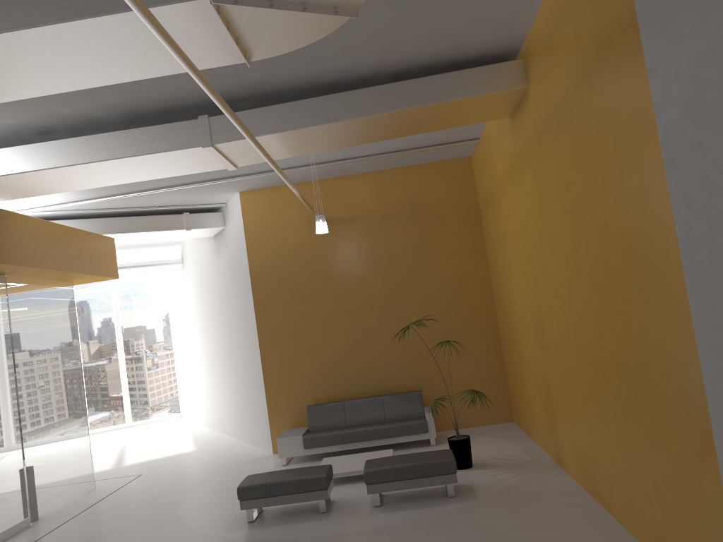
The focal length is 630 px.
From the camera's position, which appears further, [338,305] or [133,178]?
[338,305]

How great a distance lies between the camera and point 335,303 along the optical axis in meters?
10.6

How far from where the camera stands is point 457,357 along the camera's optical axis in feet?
34.2

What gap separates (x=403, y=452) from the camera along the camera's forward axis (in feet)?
30.4

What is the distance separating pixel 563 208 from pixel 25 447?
7.32m

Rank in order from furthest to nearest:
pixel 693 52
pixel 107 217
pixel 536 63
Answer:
1. pixel 107 217
2. pixel 536 63
3. pixel 693 52

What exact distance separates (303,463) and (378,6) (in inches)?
267

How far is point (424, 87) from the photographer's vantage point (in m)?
6.32

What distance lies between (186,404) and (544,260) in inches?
505

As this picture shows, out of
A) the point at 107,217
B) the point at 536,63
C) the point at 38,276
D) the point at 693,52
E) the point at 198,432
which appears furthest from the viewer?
the point at 198,432

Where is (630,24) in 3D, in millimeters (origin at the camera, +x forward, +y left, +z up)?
(3713, -1593, 1463)

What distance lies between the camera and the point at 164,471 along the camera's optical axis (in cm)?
1034

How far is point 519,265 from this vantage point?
314 inches

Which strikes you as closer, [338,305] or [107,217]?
[338,305]

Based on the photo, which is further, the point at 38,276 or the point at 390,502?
the point at 38,276

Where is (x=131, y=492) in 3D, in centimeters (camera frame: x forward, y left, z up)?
(914, 335, -324)

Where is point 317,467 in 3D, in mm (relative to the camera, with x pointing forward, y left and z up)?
(7214, 508, -2265)

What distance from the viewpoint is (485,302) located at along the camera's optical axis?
10464 millimetres

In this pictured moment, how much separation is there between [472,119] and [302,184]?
436 cm

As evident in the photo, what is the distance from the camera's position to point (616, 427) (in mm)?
5057

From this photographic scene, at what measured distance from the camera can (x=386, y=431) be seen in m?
9.35

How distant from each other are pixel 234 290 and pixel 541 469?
6.58 meters

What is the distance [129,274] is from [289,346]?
28.9 feet
